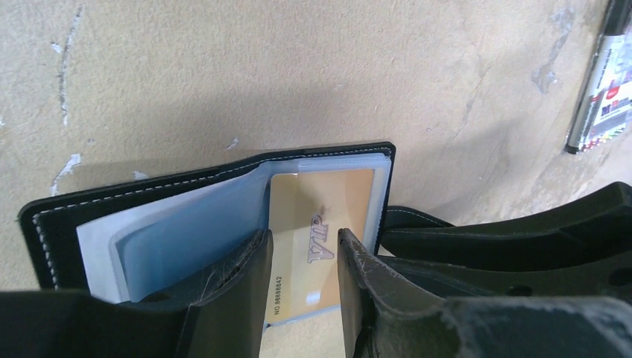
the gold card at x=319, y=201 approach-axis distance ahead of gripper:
17 mm
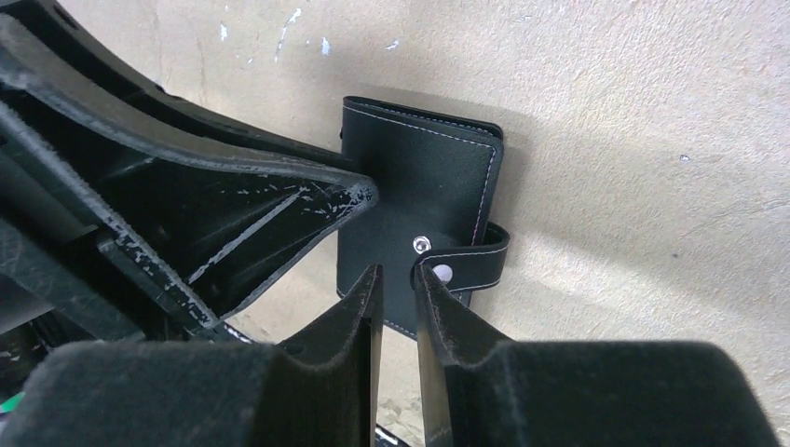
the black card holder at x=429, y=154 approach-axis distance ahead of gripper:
44 mm
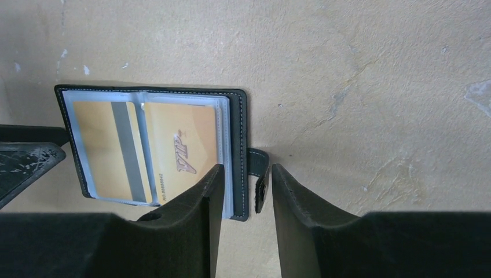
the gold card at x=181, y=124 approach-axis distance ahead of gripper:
40 mm
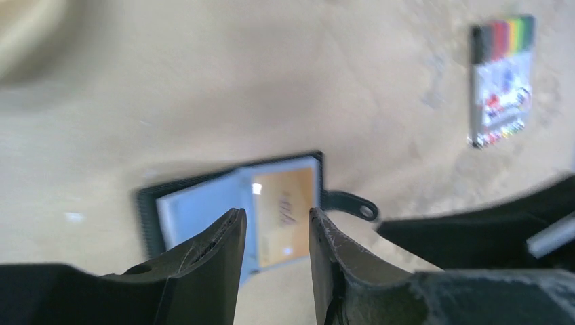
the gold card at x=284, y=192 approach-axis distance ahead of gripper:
68 mm
